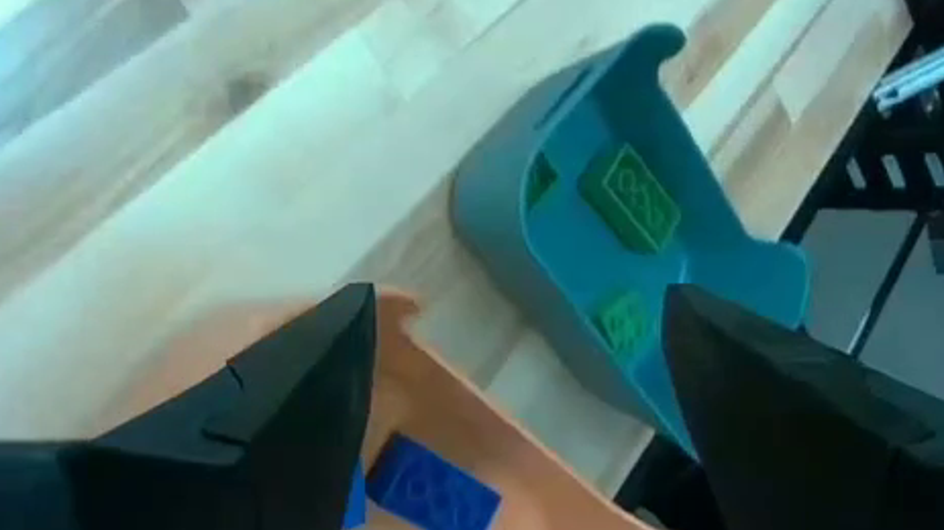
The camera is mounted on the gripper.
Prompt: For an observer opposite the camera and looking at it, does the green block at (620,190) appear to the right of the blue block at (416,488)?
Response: no

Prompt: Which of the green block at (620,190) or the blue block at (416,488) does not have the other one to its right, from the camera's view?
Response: the green block

